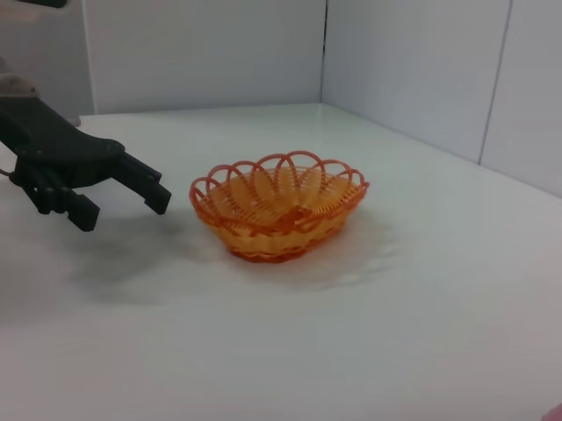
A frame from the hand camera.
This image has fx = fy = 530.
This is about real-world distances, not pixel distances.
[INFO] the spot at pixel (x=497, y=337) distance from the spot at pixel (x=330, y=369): 11.3 cm.
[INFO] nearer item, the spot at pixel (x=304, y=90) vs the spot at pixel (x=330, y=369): The spot at pixel (x=330, y=369).
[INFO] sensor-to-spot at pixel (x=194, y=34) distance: 84.4 cm.
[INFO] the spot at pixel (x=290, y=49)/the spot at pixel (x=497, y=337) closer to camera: The spot at pixel (x=497, y=337).
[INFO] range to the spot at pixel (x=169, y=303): 35.8 cm.
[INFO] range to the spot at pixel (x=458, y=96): 67.7 cm.
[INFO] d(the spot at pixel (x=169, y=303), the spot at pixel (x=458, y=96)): 48.2 cm.
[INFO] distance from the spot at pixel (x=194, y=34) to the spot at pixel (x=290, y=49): 16.7 cm.
